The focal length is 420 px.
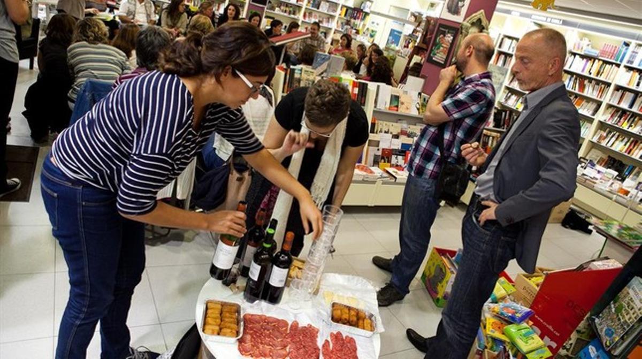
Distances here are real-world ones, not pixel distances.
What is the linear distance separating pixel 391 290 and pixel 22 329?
88.8 inches

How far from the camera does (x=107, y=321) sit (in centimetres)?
183

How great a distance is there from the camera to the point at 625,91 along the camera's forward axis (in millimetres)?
7262

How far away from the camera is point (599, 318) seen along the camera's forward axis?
2115 millimetres

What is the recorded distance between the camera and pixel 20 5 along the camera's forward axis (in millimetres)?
2494

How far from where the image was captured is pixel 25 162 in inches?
146

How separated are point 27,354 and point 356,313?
5.18 feet

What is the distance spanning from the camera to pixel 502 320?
259 cm

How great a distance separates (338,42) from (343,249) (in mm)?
7992

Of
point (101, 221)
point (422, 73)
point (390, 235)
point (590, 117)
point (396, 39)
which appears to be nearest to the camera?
point (101, 221)

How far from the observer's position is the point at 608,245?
9.68ft

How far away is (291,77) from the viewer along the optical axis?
14.0 feet

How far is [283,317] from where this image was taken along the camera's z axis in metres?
1.67

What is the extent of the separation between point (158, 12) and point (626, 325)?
8.86m

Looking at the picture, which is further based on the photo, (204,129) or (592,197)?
(592,197)

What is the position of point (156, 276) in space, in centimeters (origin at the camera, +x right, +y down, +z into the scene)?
(-109, 64, 280)

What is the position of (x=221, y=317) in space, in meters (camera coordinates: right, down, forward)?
(-0.36, 0.50, 1.55)

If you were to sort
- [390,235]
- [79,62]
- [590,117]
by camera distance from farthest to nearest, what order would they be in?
[590,117], [390,235], [79,62]

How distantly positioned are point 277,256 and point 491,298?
2056 mm

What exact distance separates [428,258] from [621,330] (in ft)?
5.83

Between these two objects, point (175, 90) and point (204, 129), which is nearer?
point (175, 90)

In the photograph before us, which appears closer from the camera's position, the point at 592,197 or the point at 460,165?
the point at 460,165

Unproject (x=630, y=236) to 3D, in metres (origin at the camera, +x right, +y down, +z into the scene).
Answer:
(2.03, 0.38, 2.79)
